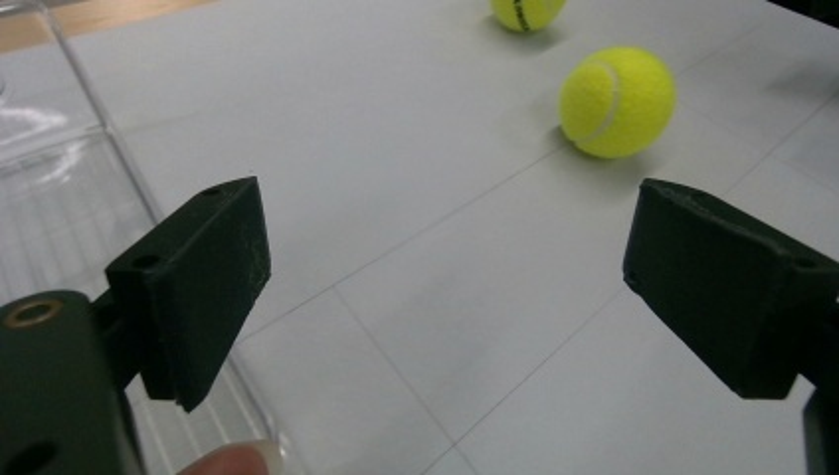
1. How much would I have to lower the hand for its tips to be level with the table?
The tool tip's height over the table is 10.6 centimeters.
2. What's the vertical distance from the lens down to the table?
The lens's height over the table is 18.9 centimeters.
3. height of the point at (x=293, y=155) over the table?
Relative to the table, the height of the point at (x=293, y=155) is 0.0 centimeters.
